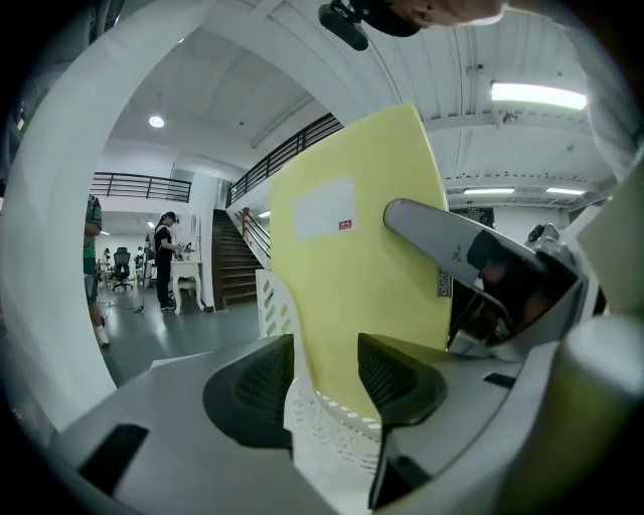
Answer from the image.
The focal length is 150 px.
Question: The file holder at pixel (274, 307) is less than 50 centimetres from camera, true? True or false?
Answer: True

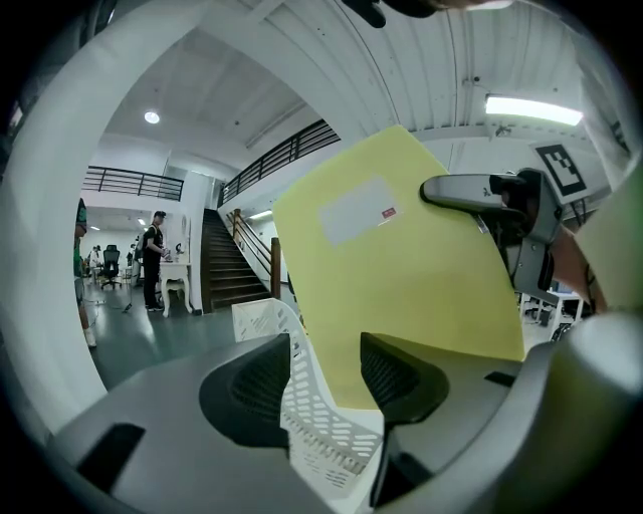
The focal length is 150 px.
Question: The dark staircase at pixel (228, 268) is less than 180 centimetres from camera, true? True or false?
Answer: False

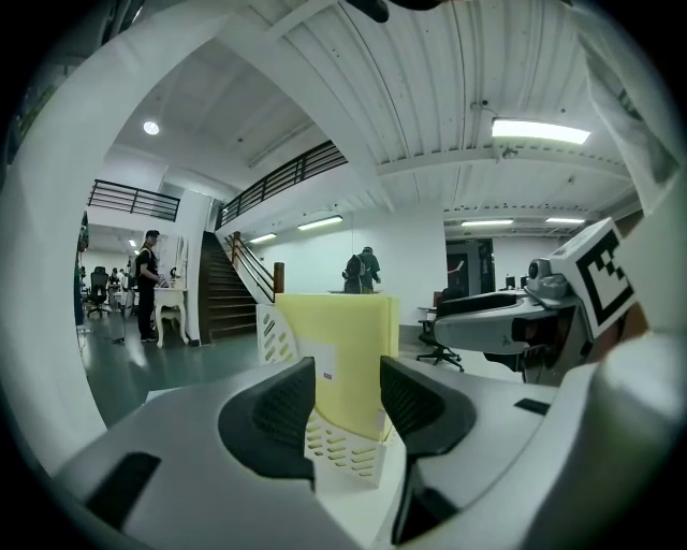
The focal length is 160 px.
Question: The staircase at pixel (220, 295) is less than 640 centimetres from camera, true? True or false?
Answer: True

